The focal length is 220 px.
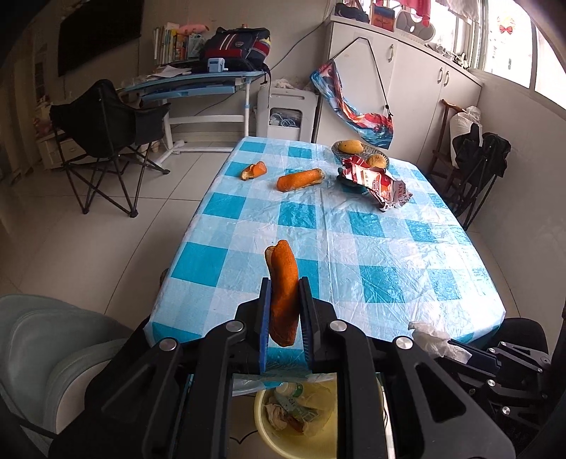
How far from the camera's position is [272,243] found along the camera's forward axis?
278 mm

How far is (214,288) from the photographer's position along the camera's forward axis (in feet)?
0.721

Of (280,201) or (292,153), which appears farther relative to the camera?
(292,153)

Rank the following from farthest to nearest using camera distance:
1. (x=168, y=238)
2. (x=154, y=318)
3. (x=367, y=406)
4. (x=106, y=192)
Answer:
(x=106, y=192)
(x=168, y=238)
(x=154, y=318)
(x=367, y=406)

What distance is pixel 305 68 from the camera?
3.846 ft

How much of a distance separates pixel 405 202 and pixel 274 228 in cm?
25.5

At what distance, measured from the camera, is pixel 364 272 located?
10.06 inches

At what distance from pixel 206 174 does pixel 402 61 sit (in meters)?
1.421

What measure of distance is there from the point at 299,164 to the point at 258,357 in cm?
42.4

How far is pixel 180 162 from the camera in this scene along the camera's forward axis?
4.285ft

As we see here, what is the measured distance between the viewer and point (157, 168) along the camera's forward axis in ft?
3.812

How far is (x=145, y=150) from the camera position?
1212 mm

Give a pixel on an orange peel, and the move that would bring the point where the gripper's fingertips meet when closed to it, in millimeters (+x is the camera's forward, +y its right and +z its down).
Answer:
(283,292), offset (-17, 2, -1)

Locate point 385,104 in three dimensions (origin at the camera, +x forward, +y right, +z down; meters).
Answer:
(1.095, 0.651, -0.784)

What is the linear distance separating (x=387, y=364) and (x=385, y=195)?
0.352 metres

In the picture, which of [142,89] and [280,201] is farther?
[142,89]

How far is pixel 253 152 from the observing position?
465 millimetres

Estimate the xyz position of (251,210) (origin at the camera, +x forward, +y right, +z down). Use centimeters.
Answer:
(32.3, -4.4, -2.8)
